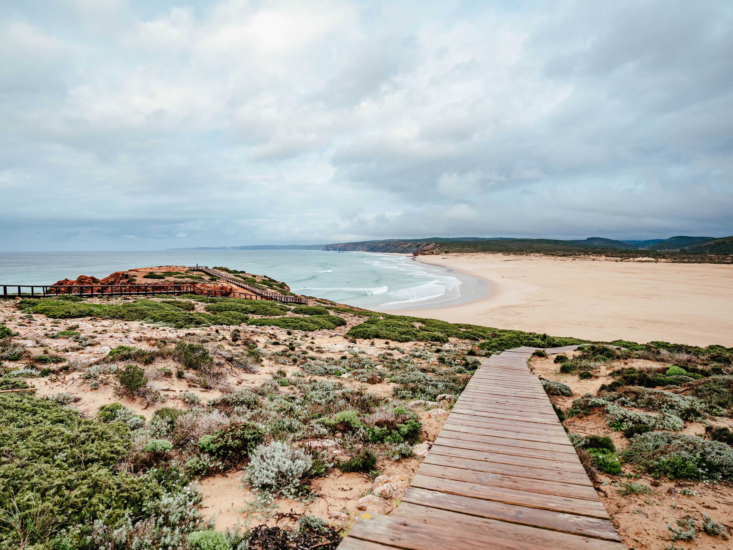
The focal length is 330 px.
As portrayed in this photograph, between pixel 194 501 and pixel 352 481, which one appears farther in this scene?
pixel 352 481

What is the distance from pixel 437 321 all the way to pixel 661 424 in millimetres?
18481

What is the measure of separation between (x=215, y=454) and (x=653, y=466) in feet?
21.6

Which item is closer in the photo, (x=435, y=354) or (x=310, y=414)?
(x=310, y=414)

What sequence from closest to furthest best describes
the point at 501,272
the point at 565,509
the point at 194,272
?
the point at 565,509
the point at 194,272
the point at 501,272

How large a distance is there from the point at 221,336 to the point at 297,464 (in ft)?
33.5

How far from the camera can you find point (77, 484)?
3.58m

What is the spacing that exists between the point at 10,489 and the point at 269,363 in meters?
7.72

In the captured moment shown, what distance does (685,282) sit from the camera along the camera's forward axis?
48.4 meters

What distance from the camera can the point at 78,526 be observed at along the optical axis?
3118 mm

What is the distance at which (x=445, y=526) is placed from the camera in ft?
10.4

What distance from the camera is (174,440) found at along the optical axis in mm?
4985

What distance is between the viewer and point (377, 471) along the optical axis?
4851 millimetres

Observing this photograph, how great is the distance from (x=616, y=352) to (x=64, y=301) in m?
27.0

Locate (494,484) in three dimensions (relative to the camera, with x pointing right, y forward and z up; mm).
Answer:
(1467, 3871, -2432)

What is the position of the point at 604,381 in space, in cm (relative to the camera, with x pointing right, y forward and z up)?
(692, 981, -312)

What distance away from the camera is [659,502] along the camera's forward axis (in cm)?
439

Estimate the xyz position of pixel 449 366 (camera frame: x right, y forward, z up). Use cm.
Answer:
(292, 1190, -329)

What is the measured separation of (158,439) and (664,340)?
2638 cm

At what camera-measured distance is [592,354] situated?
12.9 meters

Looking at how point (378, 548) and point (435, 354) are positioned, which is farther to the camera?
point (435, 354)

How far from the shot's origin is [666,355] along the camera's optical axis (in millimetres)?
12161

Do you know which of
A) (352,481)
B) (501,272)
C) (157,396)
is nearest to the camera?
(352,481)
